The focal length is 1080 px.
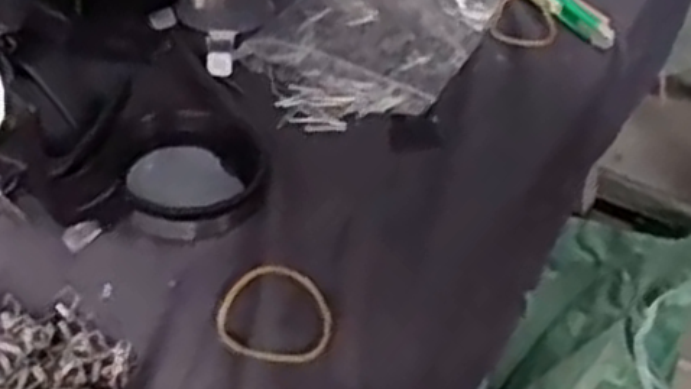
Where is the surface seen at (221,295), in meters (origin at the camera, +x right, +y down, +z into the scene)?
(-0.052, 0.042, 0.458)

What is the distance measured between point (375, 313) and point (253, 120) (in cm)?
13.9

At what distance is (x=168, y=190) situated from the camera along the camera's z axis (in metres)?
0.535

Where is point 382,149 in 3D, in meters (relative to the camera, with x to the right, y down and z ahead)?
(0.018, -0.022, 0.528)

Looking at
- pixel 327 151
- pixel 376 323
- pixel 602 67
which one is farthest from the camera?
pixel 602 67

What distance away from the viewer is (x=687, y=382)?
106.1 centimetres

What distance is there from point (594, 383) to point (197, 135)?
53.2 centimetres

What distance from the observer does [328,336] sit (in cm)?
44.1

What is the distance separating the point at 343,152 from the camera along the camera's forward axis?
0.528 m

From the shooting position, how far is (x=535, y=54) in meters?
0.586

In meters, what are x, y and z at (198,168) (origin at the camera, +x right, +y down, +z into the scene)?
(-0.073, -0.013, 0.543)

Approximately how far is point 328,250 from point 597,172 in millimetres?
561

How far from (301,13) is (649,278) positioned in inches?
15.20

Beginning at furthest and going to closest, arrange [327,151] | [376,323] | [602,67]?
1. [602,67]
2. [327,151]
3. [376,323]

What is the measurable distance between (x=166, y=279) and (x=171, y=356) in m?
0.041

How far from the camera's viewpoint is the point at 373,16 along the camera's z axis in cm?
59.3

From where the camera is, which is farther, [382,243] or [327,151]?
[327,151]

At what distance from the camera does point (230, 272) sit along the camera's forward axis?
0.466 m

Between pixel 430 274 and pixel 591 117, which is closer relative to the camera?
pixel 430 274

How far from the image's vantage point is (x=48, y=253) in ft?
1.568

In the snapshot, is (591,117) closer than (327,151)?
No

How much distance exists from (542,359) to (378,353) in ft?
1.543

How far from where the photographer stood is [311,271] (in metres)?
0.462
